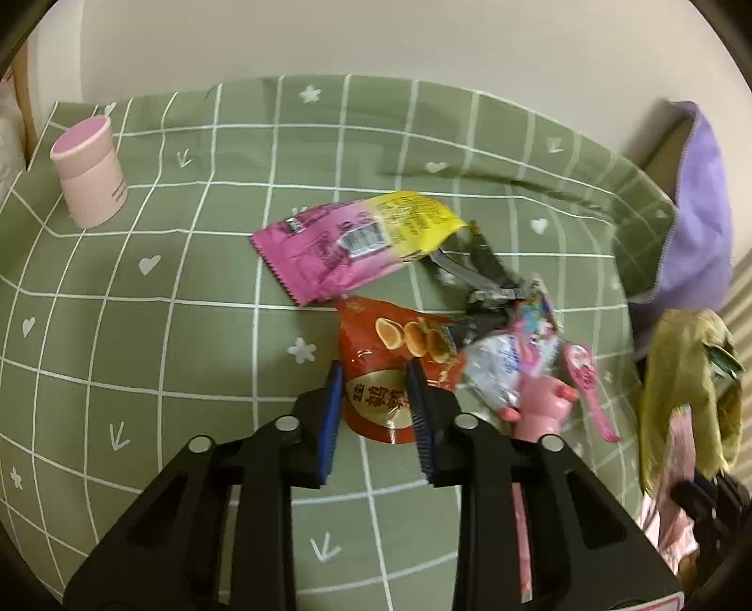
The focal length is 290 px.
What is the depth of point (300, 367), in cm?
13.5
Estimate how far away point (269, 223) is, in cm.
17.1
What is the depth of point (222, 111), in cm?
15.3
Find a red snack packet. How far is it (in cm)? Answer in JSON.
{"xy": [390, 357], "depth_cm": 11.8}
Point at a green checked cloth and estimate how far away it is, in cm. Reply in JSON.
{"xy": [187, 329], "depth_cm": 12.3}
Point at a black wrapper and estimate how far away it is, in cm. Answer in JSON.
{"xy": [484, 267], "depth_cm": 18.4}
